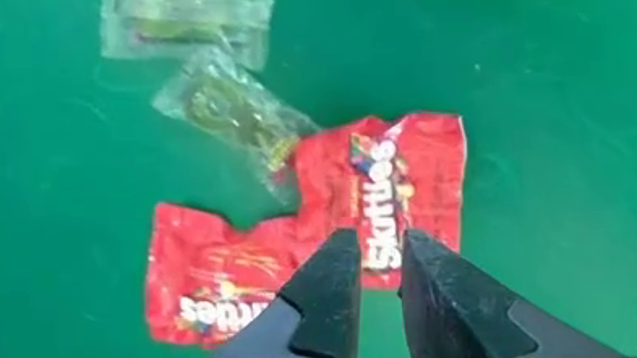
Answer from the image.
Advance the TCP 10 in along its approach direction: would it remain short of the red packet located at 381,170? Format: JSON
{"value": false}

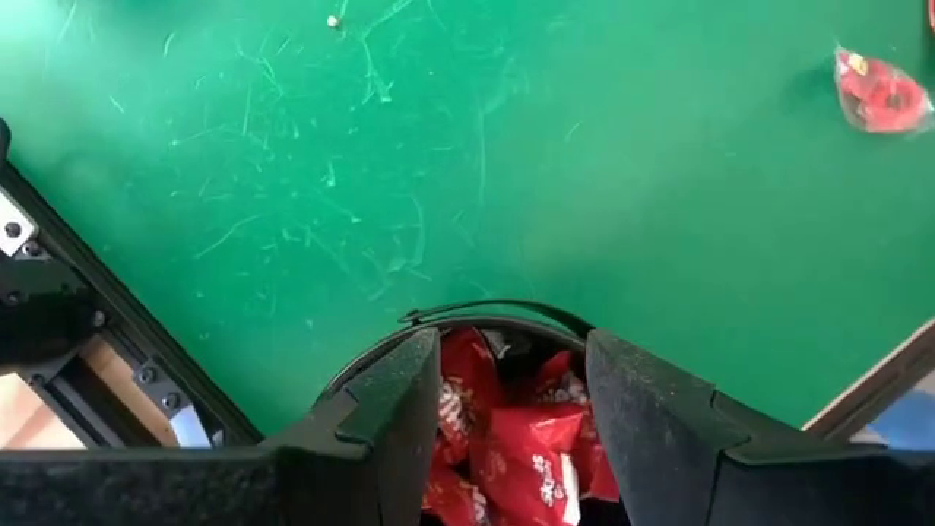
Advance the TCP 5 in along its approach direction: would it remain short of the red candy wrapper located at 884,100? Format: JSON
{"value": true}

